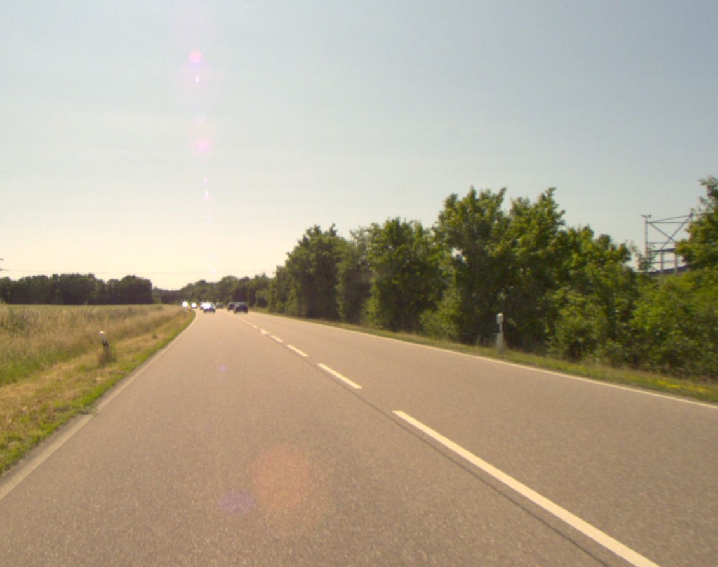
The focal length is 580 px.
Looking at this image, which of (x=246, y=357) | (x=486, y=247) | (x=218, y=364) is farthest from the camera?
(x=486, y=247)

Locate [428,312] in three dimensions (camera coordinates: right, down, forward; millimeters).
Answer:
(2887, 1408, 28899)

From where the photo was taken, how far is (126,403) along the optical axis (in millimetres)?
8974

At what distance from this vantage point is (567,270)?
76.9 ft

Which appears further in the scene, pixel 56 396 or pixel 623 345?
pixel 623 345

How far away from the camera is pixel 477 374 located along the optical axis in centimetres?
1273

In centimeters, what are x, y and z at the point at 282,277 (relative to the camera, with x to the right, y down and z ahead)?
(-975, -77, 6982)

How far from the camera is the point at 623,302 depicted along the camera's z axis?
1527 cm

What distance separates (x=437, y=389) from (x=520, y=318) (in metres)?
8.65

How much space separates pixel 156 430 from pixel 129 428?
1.32 ft

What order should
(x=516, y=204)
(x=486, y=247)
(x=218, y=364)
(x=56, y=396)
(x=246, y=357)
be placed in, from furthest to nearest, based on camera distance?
(x=516, y=204) > (x=486, y=247) > (x=246, y=357) > (x=218, y=364) > (x=56, y=396)

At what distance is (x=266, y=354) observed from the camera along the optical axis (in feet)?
56.3

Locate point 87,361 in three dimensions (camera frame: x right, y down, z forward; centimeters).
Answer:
(-797, 227, 1555)

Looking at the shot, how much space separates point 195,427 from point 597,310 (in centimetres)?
1335

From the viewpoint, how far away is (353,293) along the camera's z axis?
3787cm

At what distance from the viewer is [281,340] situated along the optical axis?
915 inches

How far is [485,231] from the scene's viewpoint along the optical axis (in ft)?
67.9

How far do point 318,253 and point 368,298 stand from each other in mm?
8971

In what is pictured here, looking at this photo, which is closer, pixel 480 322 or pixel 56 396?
pixel 56 396

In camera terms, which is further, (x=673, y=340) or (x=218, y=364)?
(x=218, y=364)

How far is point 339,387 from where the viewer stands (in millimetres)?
10856

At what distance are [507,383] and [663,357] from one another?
3.70 meters

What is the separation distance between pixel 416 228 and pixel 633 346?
1867 centimetres
